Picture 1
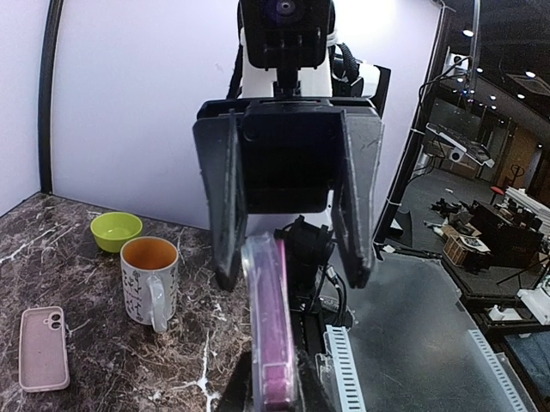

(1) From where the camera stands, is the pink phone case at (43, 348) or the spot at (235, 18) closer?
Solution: That would be the pink phone case at (43, 348).
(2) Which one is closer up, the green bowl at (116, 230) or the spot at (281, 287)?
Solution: It's the spot at (281, 287).
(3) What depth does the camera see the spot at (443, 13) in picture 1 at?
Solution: Looks like 0.539 m.
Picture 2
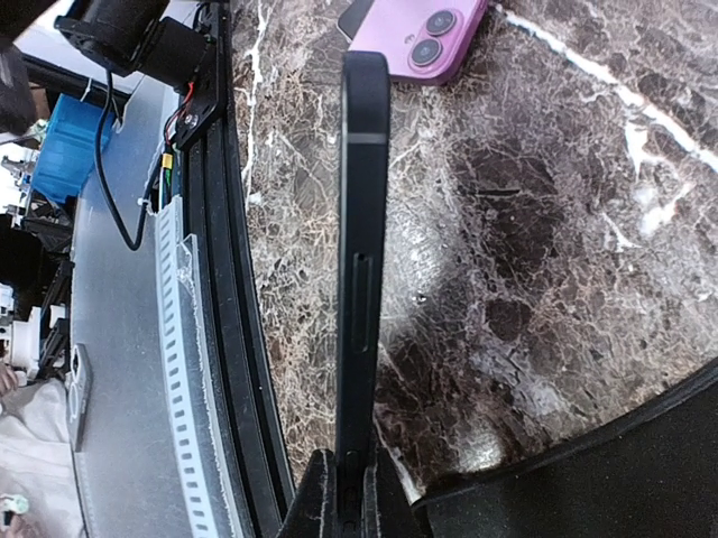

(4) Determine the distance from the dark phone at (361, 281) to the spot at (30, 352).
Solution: I'd say 0.944 m.
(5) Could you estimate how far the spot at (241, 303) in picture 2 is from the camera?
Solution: The depth is 0.228 m.
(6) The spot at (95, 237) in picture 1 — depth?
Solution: Approximately 0.518 m.
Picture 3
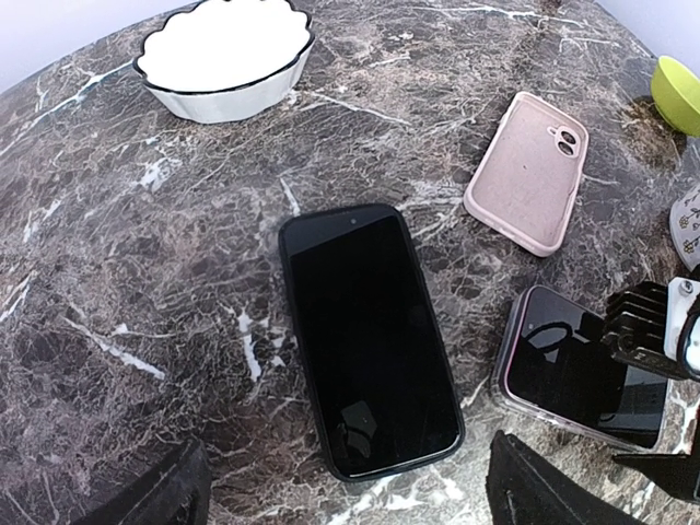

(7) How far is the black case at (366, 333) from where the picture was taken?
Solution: I'd say 0.196 m.
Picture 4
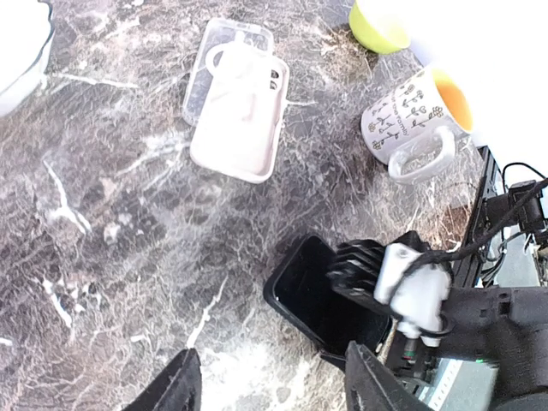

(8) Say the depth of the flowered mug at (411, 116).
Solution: Its depth is about 0.272 m.
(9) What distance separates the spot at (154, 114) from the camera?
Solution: Around 0.238 m.
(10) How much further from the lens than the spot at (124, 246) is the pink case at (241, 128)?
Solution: I'd say 0.062 m.
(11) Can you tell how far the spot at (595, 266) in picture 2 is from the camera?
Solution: 0.114 m or so.
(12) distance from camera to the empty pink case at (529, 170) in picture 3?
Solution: The empty pink case at (529, 170) in picture 3 sits about 0.254 m away.
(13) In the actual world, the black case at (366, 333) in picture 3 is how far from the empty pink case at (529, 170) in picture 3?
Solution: About 0.178 m.
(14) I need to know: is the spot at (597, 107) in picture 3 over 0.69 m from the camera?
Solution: No
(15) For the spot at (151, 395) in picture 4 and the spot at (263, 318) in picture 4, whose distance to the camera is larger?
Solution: Looks like the spot at (263, 318) in picture 4.
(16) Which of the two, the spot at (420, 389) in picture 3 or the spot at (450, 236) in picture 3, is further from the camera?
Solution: The spot at (450, 236) in picture 3, I'd say.
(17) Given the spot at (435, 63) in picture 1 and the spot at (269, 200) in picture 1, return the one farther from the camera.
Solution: The spot at (435, 63) in picture 1 is farther.
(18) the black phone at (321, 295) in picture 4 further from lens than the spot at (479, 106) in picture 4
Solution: No
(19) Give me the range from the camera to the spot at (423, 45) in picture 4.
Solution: Roughly 0.530 m from the viewpoint.
